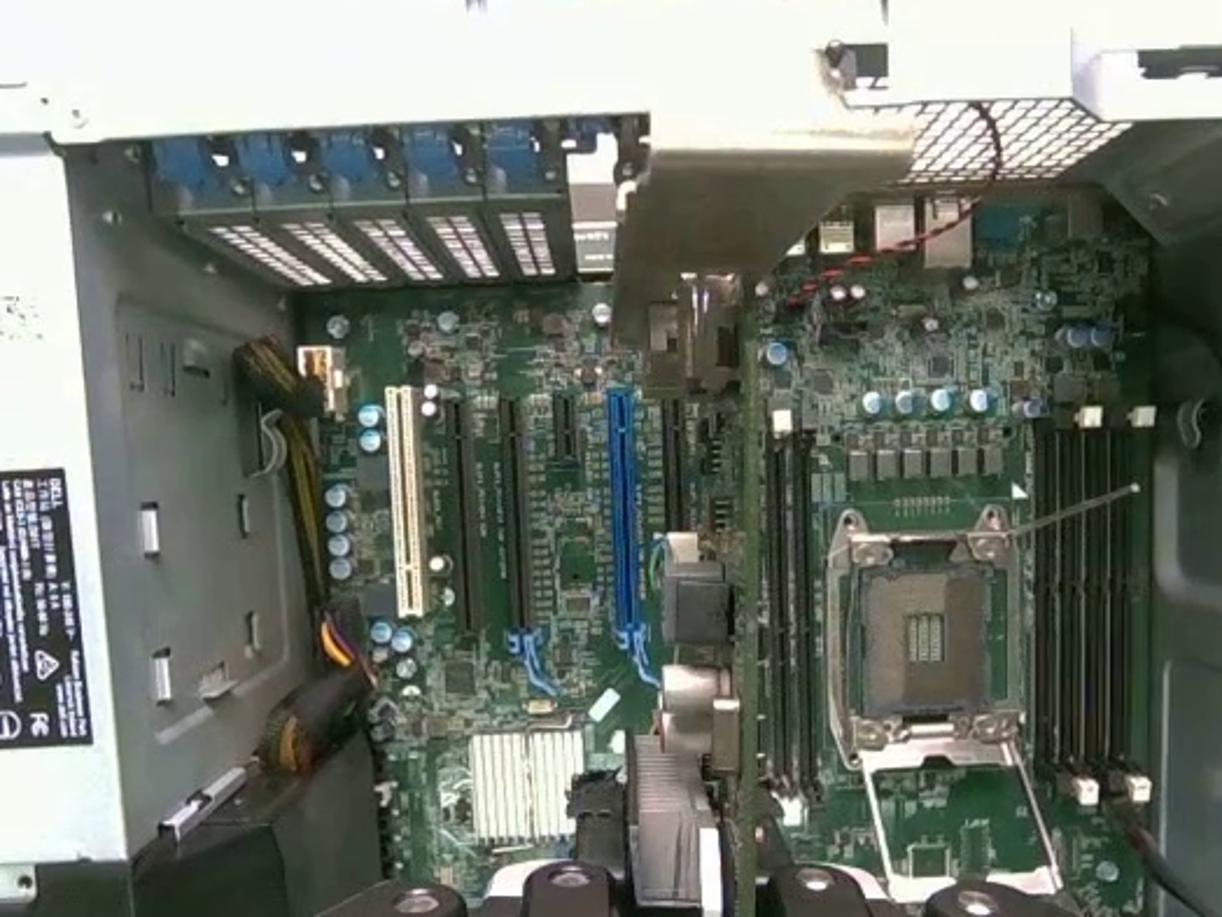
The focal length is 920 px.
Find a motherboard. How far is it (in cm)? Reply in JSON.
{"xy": [919, 407], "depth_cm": 35.5}
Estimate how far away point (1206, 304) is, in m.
0.324
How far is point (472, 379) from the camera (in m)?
0.352
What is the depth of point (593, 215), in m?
0.267
